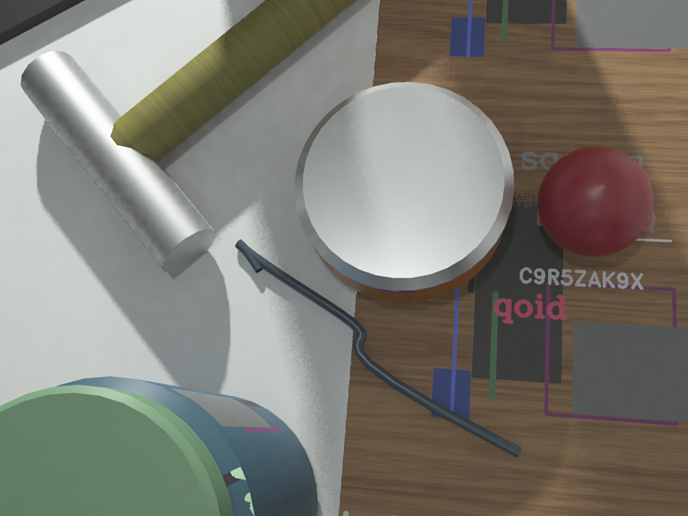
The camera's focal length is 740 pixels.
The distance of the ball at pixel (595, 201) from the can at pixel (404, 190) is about 7.0 cm.
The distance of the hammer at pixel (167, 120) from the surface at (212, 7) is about 7.2 cm.
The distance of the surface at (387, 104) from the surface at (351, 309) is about 8.5 cm.
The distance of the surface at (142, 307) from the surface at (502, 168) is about 16.2 cm.
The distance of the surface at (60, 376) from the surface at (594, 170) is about 23.3 cm.
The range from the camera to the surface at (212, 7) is 35.0 cm.
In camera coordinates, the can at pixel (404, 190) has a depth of 28.2 cm.
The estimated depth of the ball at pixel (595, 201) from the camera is 26.7 cm.
